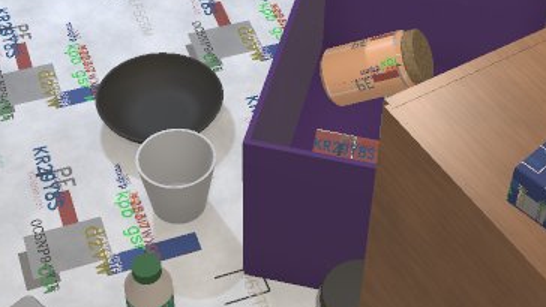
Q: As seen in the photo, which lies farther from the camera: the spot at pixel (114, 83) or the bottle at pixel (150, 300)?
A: The spot at pixel (114, 83).
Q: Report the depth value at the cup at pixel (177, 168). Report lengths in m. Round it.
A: Approximately 1.3 m.
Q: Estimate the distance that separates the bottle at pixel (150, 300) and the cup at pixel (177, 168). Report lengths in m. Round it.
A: Approximately 0.2 m.
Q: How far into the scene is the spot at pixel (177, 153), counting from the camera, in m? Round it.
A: Approximately 1.3 m.
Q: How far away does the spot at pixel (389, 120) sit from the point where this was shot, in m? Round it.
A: Approximately 0.7 m.
